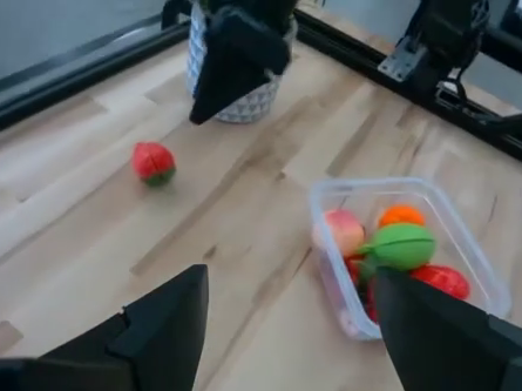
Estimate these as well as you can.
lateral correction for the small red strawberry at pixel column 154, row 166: left
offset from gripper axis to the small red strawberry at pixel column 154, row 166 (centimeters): left 12; down 3
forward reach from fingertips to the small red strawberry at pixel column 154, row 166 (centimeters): 30
